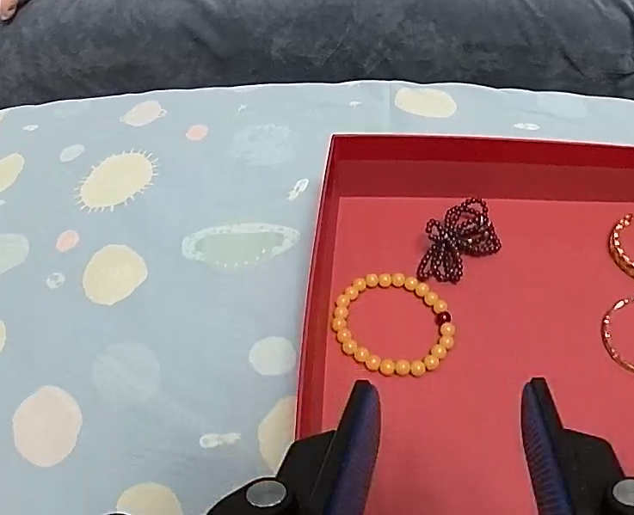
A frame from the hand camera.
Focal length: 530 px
Q1. Let me know whether pixel <117, 506> is farther from the camera than 4 inches. Format: JSON
A1. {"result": true}

Q2. distance camera pixel <446, 115>
Answer in inches. Round it. Format: JSON
A2. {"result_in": 15}

Q3. depth of pixel <364, 157>
Answer in inches. Round it. Format: JSON
A3. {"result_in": 12}

Q4. distance camera pixel <63, 87>
Answer in inches. Round it. Format: JSON
A4. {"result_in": 33}

Q5. Is pixel <339, 70> more distant from the camera than 20 inches? Format: JSON
A5. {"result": true}

Q6. Which one is farther, camera-wise: pixel <491, 290> or pixel <273, 89>? Format: JSON
A6. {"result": "pixel <273, 89>"}

Q7. Distance, pixel <339, 70> to pixel <364, 157>? Answer in inches. Round it. Format: JSON
A7. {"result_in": 22}

